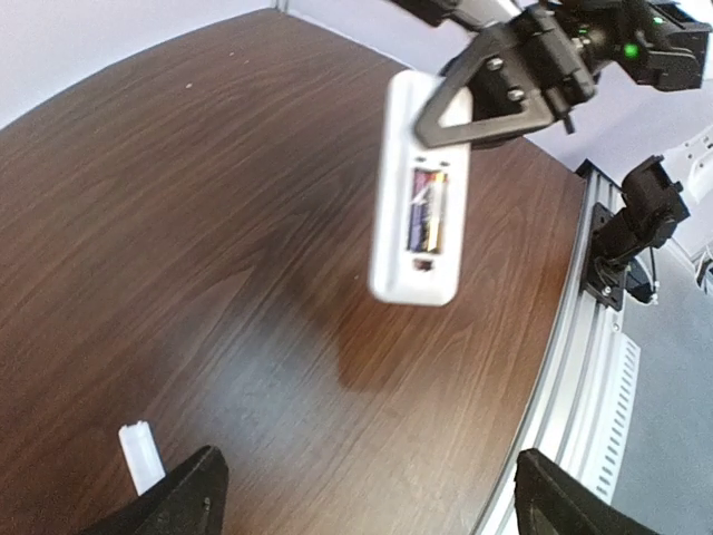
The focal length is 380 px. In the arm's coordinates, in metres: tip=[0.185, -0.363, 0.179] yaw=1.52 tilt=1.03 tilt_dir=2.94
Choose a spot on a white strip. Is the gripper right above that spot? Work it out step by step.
White strip: pixel (142, 457)
Where the gripper would land: (309, 487)
Gap right in the picture ≈ -0.120 m
Gap up in the picture ≈ 0.004 m
Picture right, in the arm's axes = (cos(yaw), sin(yaw)) = (cos(1.52), sin(1.52)) = (0.051, 0.999)
Picture up, in the arm's axes = (-sin(yaw), cos(yaw)) = (-0.999, 0.051)
Move = gap right × picture right + gap up × picture up = -0.120 × (0.051, 0.999) + 0.004 × (-0.999, 0.051) = (-0.010, -0.120) m
Target = tip + move = (0.185, -0.363) + (-0.010, -0.120) = (0.175, -0.483) m
Distance to move = √((-0.010)² + (-0.120)²) = 0.120 m
Lined up (within 0.02 m)? 0.120 ≥ 0.02, so no
